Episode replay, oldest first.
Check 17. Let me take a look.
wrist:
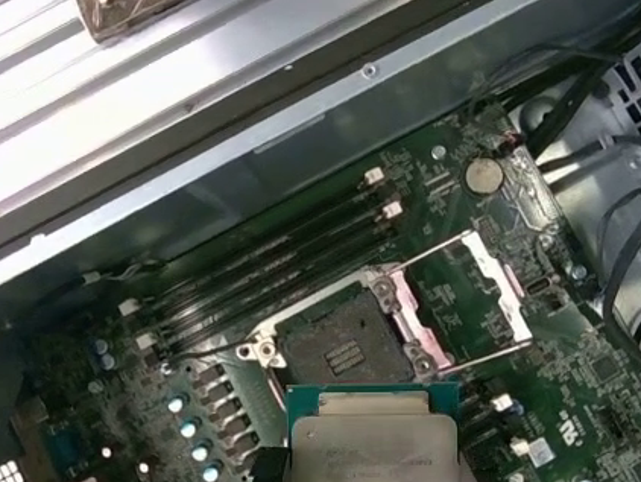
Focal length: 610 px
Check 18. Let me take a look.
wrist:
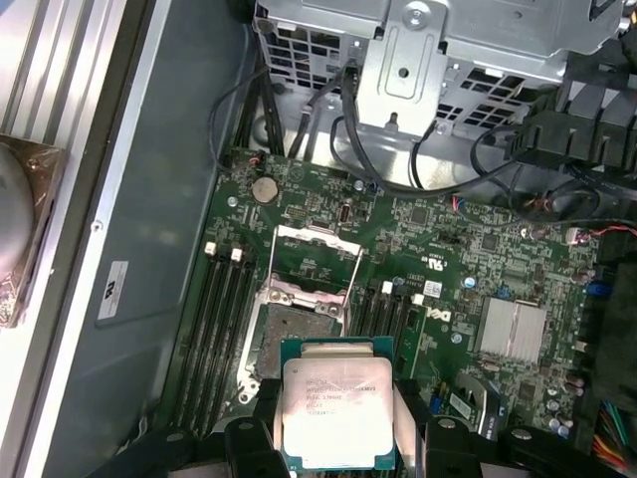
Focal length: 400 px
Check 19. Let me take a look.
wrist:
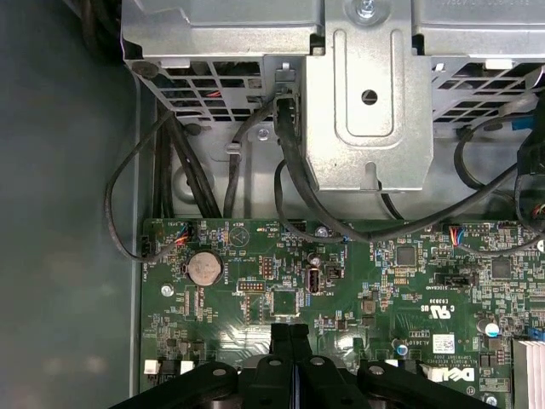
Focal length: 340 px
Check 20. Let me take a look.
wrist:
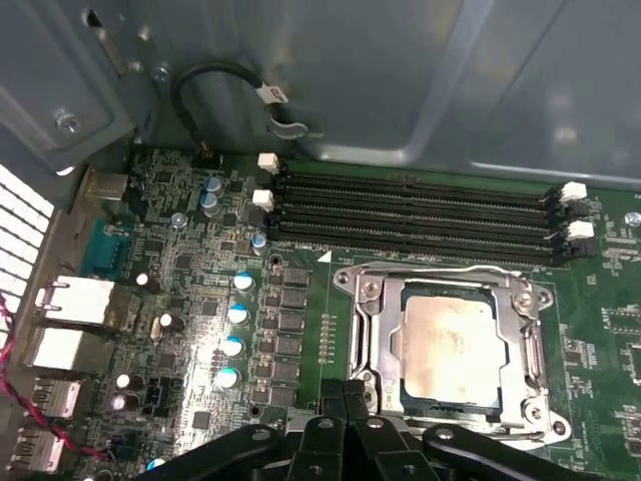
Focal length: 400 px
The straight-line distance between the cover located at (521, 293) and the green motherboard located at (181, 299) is 0.154 m.
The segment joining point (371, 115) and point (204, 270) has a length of 0.105 m.
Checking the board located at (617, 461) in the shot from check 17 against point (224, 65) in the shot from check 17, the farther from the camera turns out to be point (224, 65) in the shot from check 17.
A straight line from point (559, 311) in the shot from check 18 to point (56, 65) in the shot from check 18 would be 0.474 m long.
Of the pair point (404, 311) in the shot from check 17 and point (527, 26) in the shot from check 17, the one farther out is point (404, 311) in the shot from check 17.
